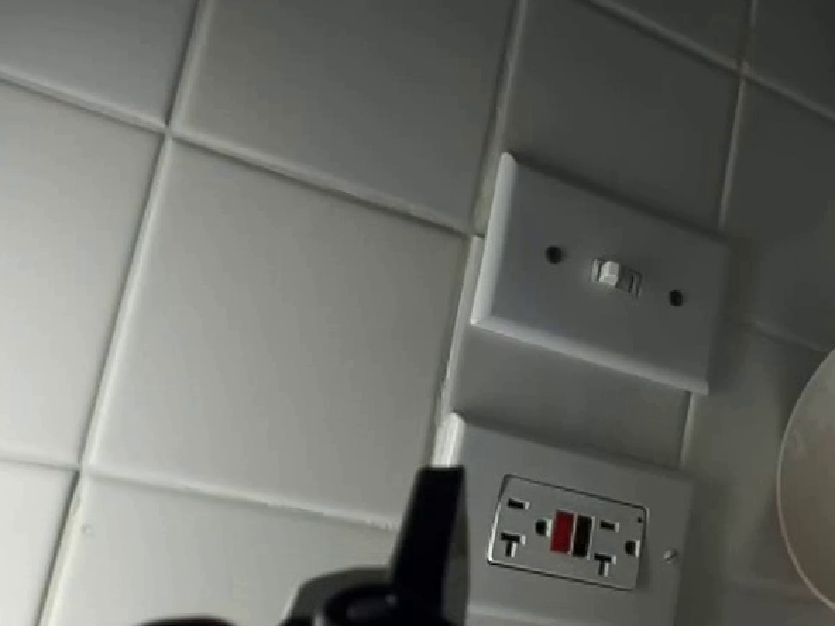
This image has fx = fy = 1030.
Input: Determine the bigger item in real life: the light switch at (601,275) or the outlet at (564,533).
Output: The light switch
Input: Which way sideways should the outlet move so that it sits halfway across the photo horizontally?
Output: Left
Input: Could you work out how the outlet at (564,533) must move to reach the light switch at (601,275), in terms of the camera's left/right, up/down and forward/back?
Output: Right: 1.5 cm / up: 10.0 cm / forward: 1.2 cm
